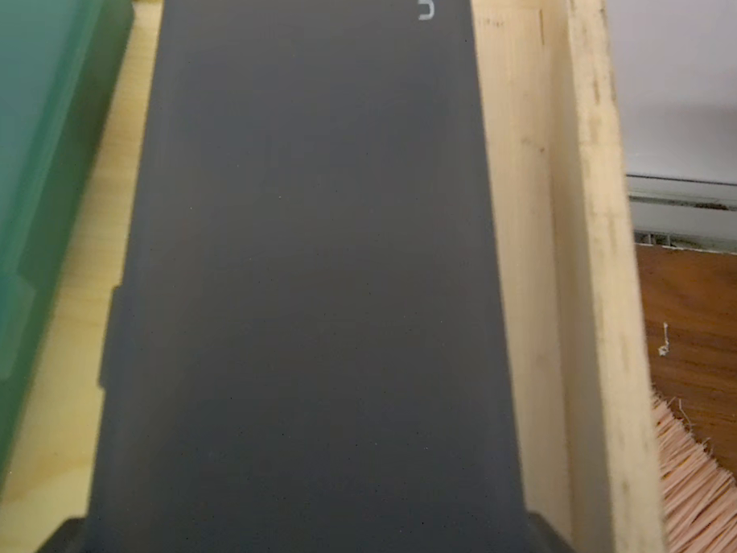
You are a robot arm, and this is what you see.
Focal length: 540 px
Input: Could you tell me how far apart the spot at pixel <462, 327> and the spot at pixel <246, 72> really are (centimeters)? Number only.
Output: 6.6
Input: depth from camera for the spot at pixel <660, 157>
[centimeters] Number only.
Output: 36.7
Input: How far into the scene is the spot at pixel <246, 72>, counting from the camera (centimeters)? Number only.
Output: 11.2
